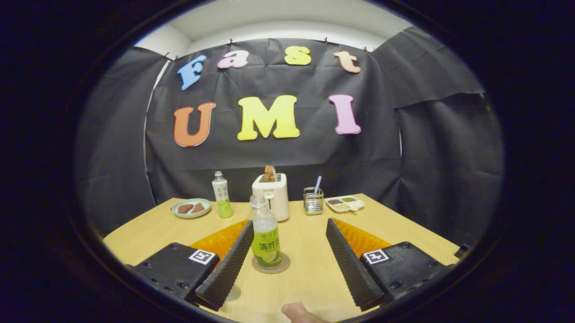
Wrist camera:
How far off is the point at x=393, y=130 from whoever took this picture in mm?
774

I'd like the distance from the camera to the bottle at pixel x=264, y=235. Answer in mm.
231

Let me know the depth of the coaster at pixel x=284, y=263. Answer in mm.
269

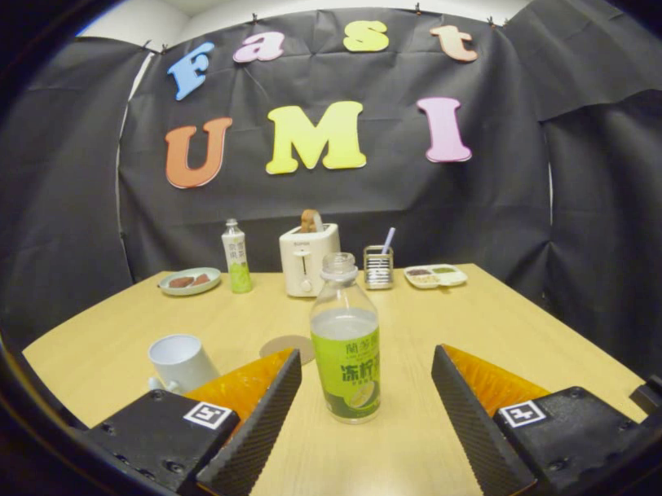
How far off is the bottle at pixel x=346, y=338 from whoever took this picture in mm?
194

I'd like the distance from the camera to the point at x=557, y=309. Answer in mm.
695

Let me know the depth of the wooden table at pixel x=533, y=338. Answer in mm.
299

